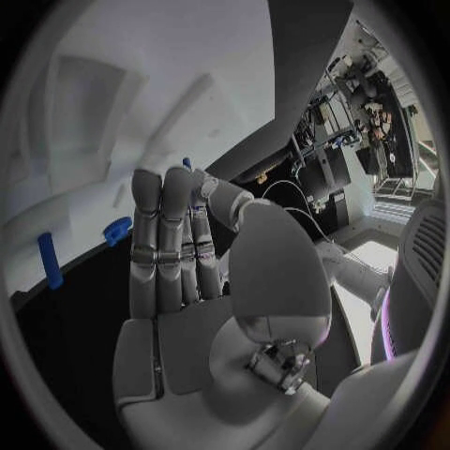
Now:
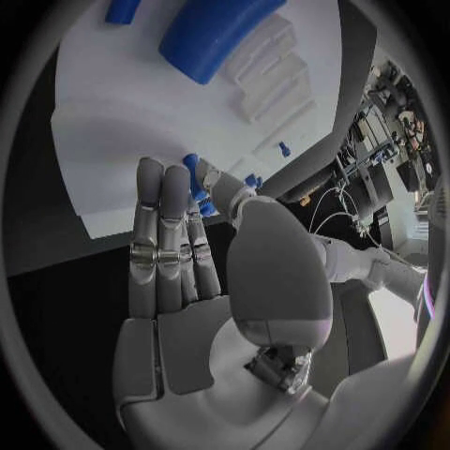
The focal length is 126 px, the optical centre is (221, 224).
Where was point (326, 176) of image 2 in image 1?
[283, 156]
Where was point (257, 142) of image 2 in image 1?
[131, 166]
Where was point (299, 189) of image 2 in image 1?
[255, 169]
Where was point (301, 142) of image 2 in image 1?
[219, 138]
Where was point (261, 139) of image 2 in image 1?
[132, 161]
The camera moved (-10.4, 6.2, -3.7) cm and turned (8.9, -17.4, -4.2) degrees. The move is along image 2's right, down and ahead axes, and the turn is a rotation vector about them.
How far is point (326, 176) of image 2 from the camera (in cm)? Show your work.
In image 1: (283, 156)
Lens distortion: too large to triangulate
Depth by eye ≈ 105.5 cm
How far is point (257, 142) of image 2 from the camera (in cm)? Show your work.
In image 1: (131, 166)
Lens distortion: too large to triangulate
Depth by eye ≈ 16.5 cm
